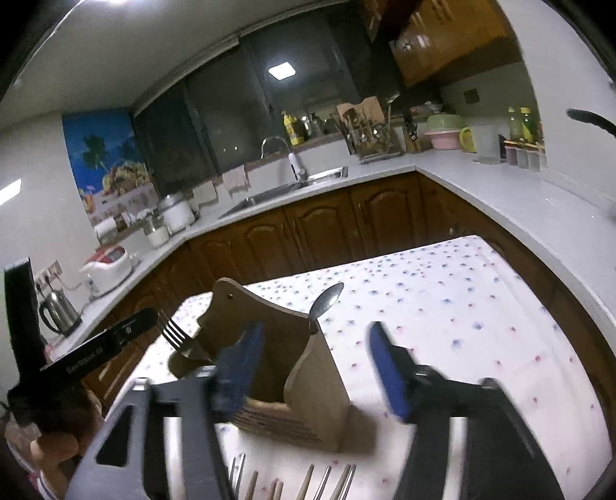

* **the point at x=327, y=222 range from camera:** 1.2 m
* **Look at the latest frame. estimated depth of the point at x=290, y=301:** 0.5 m
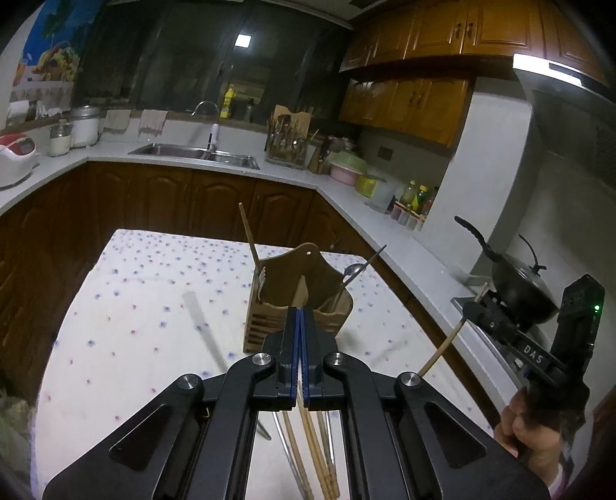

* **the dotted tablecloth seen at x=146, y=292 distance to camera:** 0.4 m
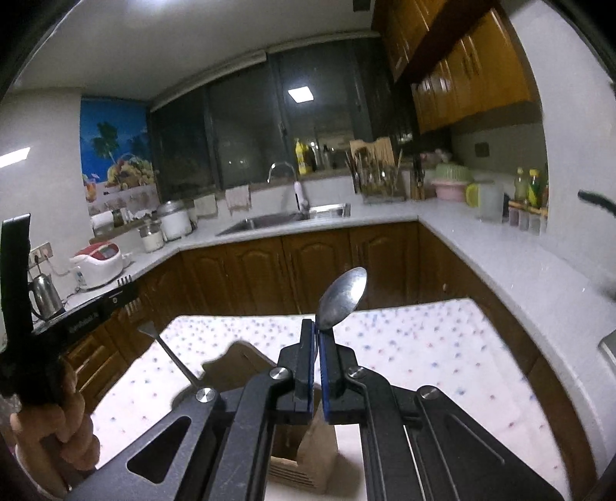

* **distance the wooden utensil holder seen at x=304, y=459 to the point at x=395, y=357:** 0.3 m
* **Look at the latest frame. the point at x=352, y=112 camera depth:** 1.5 m
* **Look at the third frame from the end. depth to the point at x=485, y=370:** 0.2 m
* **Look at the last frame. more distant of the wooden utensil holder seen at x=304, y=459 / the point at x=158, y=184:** the point at x=158, y=184
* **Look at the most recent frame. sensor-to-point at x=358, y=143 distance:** 1.4 m
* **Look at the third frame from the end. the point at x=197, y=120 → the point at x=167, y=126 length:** 0.4 m
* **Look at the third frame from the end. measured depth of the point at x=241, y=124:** 1.7 m
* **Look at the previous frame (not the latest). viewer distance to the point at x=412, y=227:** 1.1 m
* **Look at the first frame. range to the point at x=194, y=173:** 1.9 m
